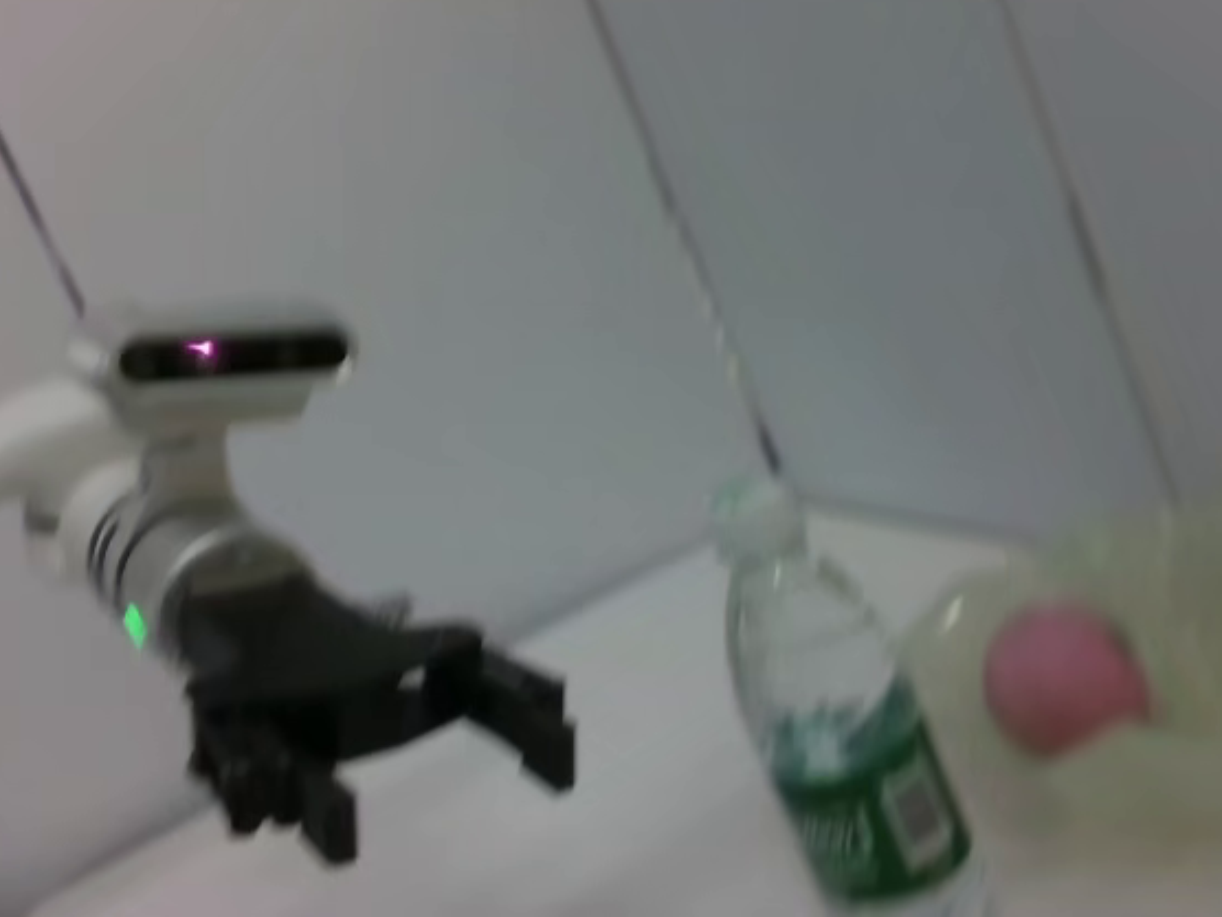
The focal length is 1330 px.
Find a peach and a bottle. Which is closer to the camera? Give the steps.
Peach: pixel (1064, 669), depth ≈ 51.7 cm
Bottle: pixel (829, 753), depth ≈ 44.0 cm
Compare the depths: 44.0 < 51.7
Closer: bottle
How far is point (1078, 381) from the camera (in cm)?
66.7
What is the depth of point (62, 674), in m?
0.839
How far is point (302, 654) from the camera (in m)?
0.449
